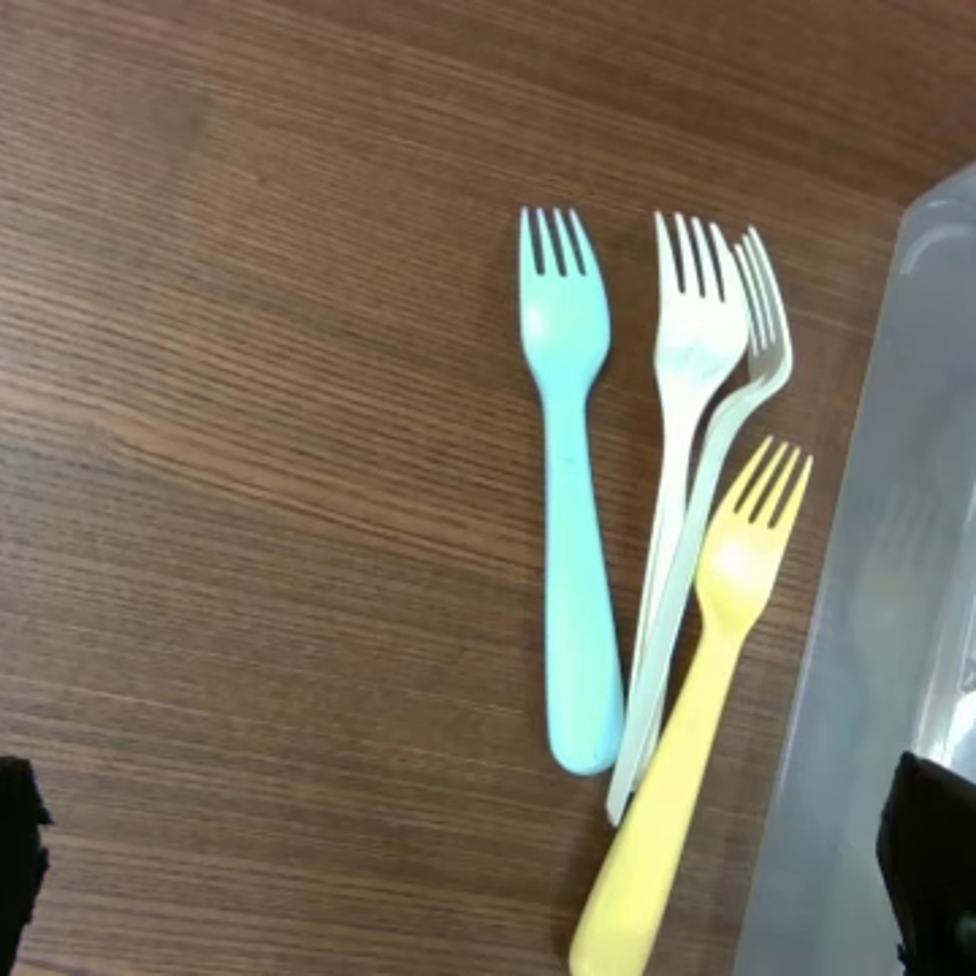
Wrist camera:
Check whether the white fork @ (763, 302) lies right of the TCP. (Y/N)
Y.
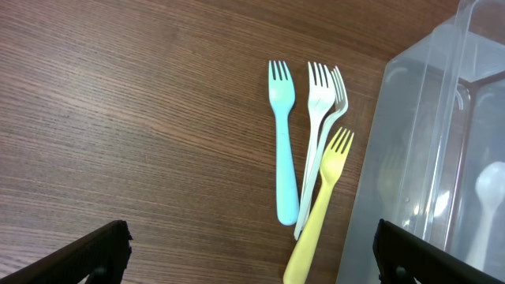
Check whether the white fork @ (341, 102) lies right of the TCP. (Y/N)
Y.
